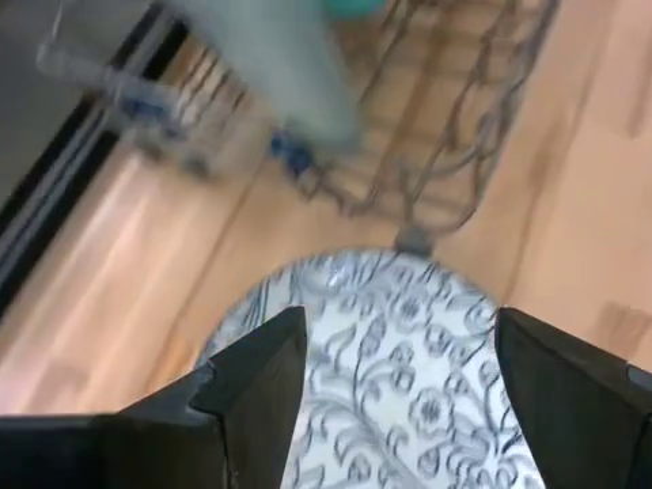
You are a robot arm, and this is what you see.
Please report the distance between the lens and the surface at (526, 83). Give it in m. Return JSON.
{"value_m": 0.338}
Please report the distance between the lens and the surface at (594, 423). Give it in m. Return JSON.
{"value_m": 0.065}
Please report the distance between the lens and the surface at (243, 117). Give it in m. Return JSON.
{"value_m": 0.370}
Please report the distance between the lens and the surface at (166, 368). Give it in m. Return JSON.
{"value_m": 0.316}
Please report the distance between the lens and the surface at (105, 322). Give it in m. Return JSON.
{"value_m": 0.339}
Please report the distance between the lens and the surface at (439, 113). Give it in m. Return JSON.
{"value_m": 0.340}
